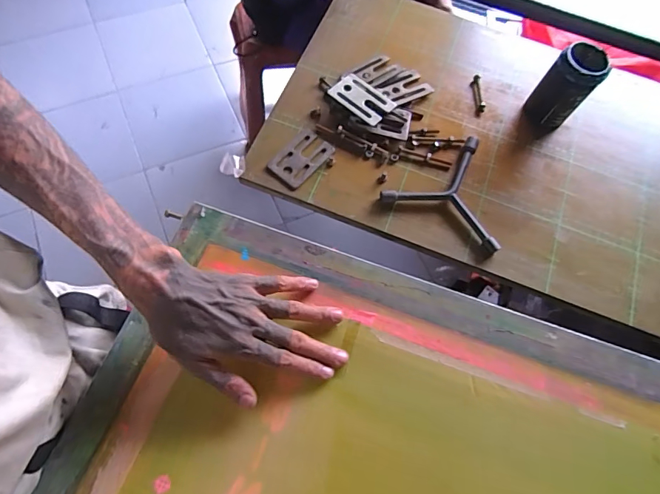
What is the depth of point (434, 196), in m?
0.530
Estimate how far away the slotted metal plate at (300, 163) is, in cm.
54.9
